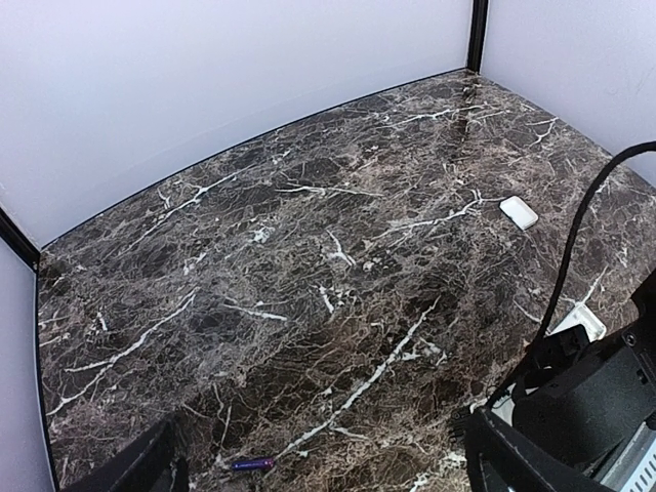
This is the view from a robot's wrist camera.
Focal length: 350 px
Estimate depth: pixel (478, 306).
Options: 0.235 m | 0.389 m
0.389 m
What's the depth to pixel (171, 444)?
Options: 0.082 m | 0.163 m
0.082 m
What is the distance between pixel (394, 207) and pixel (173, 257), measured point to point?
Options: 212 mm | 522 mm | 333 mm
333 mm
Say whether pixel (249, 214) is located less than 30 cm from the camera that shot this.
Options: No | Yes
No
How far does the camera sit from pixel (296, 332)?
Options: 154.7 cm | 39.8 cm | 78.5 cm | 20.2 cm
39.8 cm
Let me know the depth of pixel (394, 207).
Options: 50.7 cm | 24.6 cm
50.7 cm
